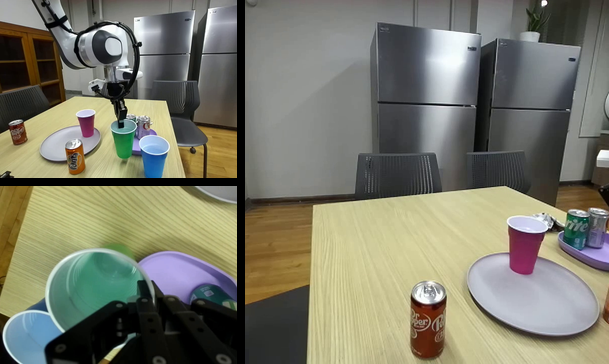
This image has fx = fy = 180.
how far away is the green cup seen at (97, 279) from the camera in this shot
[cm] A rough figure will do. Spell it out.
twenty-four centimetres
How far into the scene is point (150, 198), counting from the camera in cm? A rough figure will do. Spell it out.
twenty-five centimetres
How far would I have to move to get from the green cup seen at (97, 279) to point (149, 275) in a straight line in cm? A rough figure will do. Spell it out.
nine centimetres
